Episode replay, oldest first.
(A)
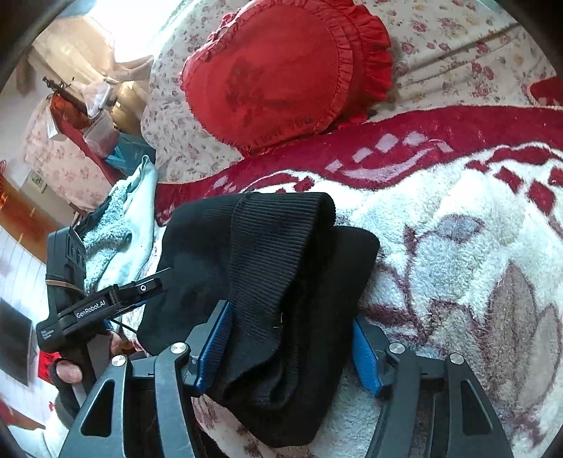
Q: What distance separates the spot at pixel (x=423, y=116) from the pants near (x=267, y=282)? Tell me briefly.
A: approx 0.226 m
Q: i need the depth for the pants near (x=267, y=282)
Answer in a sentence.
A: The camera is 0.105 m from the pants near (x=267, y=282).
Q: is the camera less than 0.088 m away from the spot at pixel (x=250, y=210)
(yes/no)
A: No
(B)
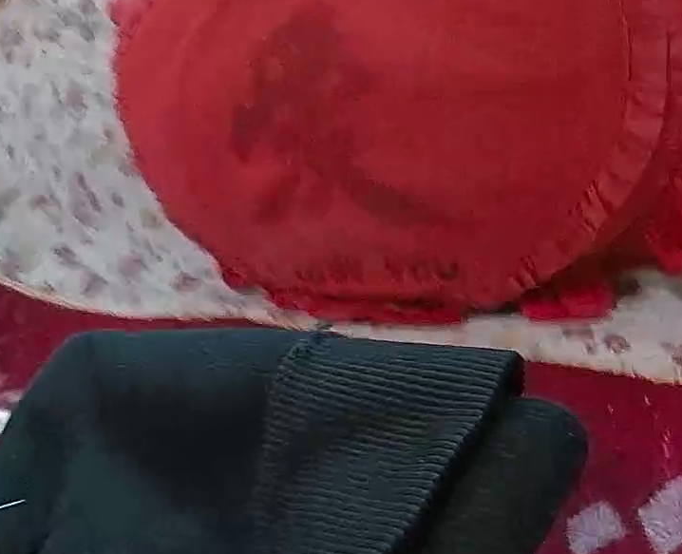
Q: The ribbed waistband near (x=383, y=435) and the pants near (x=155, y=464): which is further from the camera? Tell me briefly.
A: Looks like the pants.
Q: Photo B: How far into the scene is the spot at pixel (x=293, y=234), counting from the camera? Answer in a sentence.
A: It's roughly 0.365 m from the lens.
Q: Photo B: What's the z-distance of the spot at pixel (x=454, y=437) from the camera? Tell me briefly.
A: Roughly 0.107 m from the viewpoint.
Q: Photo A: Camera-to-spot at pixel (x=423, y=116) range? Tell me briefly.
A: Approximately 0.160 m.
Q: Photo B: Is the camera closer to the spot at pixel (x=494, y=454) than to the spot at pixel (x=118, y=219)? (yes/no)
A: Yes
